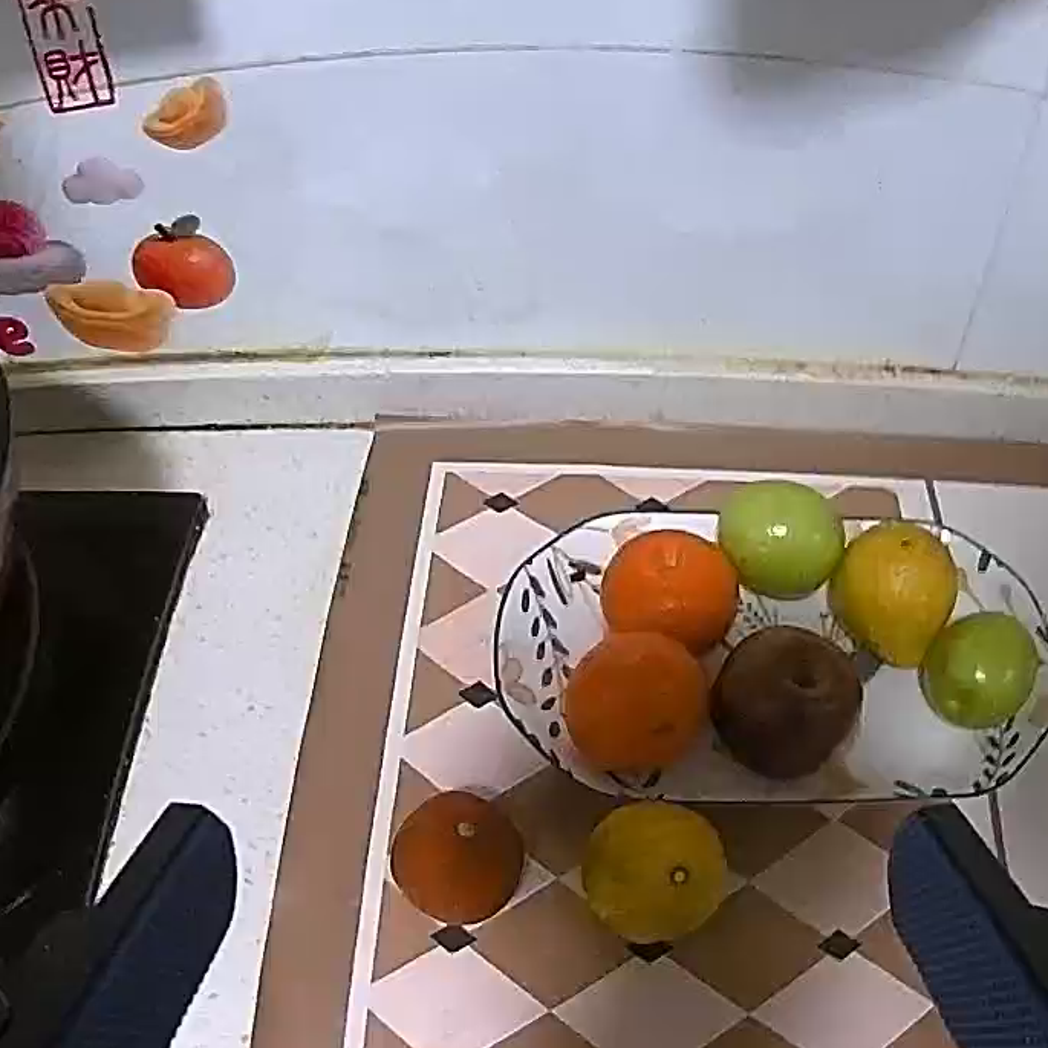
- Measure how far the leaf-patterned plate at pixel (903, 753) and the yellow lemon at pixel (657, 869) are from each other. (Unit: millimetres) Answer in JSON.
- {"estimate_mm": 148}
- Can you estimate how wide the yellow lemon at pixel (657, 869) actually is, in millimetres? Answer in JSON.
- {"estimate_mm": 57}
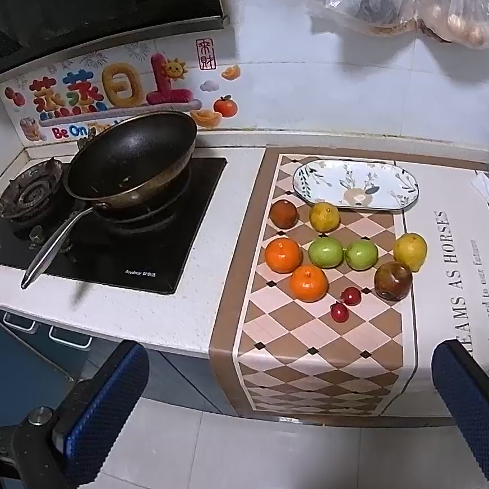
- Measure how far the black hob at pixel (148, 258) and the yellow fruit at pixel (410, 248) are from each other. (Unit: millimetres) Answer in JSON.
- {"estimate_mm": 502}
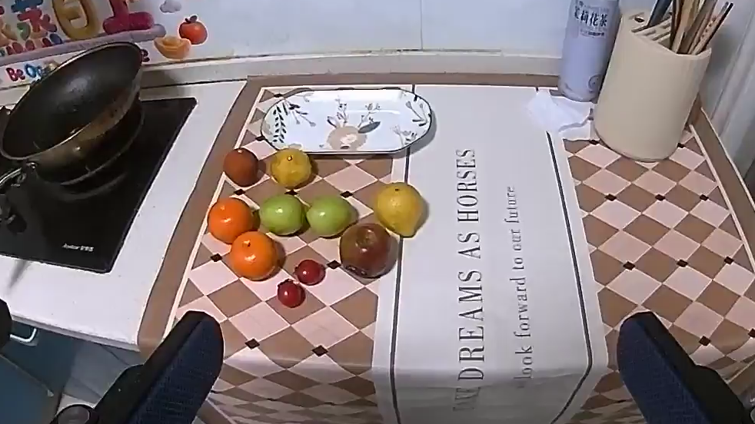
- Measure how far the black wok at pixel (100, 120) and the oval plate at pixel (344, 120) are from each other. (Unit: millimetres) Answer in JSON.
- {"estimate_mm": 403}
